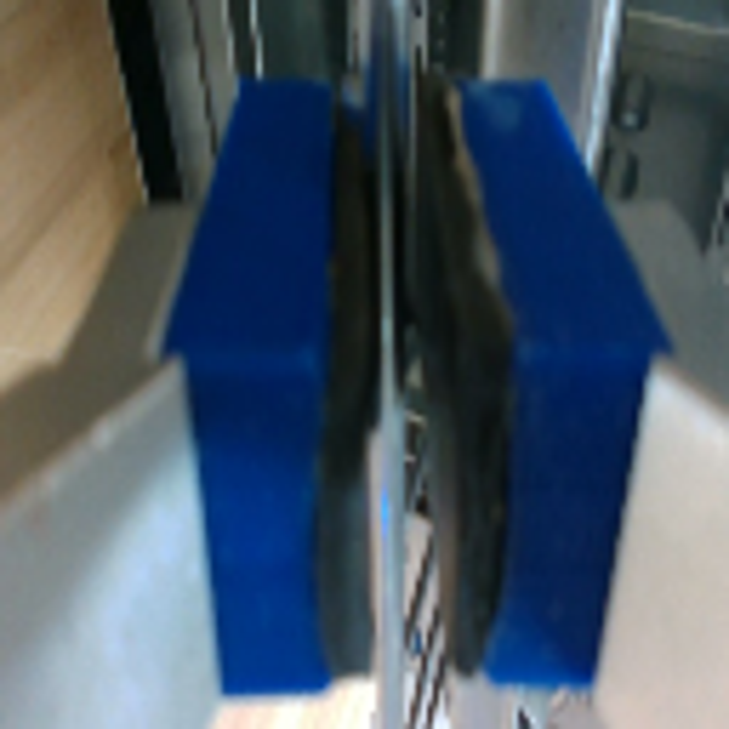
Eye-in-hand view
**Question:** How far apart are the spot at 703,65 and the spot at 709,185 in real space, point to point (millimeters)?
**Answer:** I'd say 53 mm.

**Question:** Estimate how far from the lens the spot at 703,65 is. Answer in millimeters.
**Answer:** The spot at 703,65 sits about 330 mm away.

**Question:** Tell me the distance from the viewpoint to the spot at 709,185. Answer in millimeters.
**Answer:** That's 306 mm.

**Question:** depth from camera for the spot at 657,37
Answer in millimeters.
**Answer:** Approximately 340 mm.

